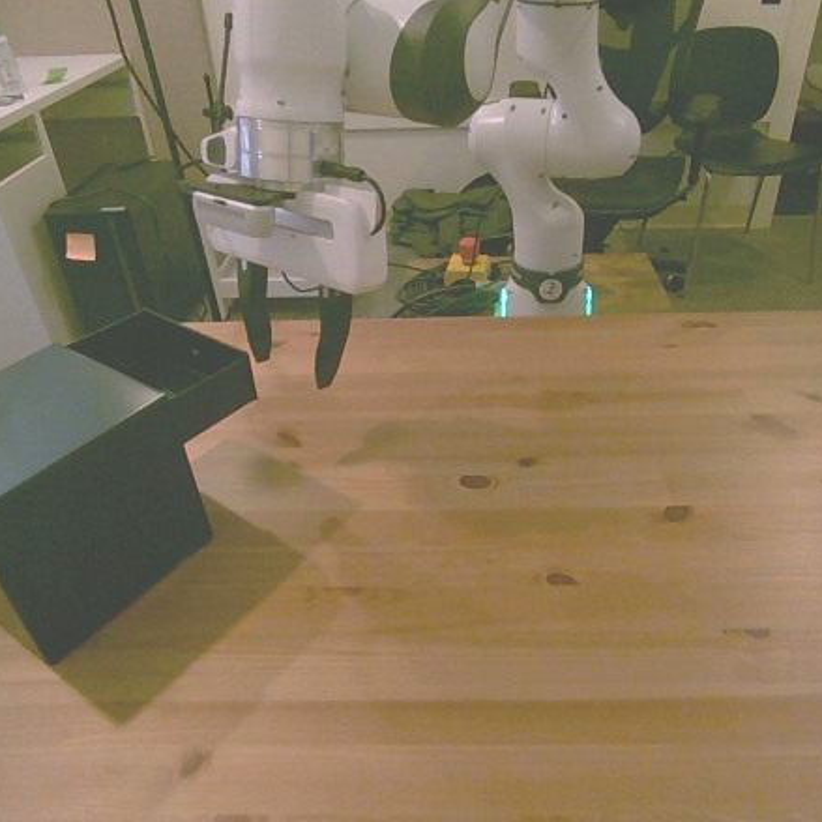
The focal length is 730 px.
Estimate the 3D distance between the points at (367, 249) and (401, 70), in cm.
14.5
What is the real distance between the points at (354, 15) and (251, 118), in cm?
12.6
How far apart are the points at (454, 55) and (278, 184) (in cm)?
16.9
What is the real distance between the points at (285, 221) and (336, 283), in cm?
7.4
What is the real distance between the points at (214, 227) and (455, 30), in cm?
27.3
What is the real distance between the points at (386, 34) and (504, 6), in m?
0.123
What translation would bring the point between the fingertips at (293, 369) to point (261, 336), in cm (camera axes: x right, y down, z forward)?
-3.2, -3.2, 1.2
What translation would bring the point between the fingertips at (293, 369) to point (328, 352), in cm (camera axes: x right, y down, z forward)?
4.0, -1.4, -4.5
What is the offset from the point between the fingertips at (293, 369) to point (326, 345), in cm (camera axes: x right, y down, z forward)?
3.9, -2.0, -5.1
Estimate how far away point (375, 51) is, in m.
0.578
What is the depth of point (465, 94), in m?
0.578
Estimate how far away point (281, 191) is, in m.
0.584
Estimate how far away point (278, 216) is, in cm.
60.6
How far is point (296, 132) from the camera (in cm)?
55.3
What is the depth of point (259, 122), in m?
0.552
